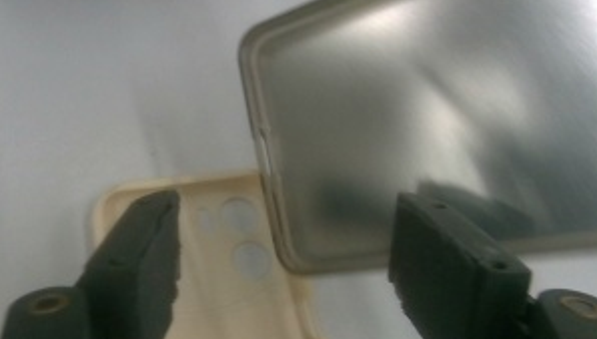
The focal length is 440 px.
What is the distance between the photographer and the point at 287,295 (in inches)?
7.21

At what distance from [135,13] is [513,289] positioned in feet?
0.721

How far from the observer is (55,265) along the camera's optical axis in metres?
0.158

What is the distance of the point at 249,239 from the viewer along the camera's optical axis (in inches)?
7.46

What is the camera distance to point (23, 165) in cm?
17.0

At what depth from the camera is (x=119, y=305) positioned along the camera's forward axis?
0.066 m

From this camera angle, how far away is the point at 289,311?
0.180 m

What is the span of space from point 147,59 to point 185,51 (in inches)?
0.82

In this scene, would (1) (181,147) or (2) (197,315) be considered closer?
(2) (197,315)

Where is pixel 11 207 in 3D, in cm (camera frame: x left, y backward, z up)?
(11.5, -16.1, -1.5)

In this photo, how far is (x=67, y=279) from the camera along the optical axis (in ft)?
0.515

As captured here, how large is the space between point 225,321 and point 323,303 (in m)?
0.044

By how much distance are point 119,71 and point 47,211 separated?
78 mm

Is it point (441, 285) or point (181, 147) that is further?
point (181, 147)

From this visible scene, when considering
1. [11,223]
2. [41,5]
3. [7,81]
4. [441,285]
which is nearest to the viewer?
[441,285]

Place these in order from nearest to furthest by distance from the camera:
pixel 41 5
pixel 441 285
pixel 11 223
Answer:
pixel 441 285 < pixel 11 223 < pixel 41 5

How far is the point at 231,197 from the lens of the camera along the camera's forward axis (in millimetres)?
196

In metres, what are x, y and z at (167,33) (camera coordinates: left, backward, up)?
(0.069, -0.227, 0.072)

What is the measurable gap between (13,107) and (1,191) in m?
0.041

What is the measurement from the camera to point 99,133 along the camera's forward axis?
188 mm

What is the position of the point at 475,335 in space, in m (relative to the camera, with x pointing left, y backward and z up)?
(-0.029, -0.074, -0.027)

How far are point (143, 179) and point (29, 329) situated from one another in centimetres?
13.5

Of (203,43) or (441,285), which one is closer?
(441,285)
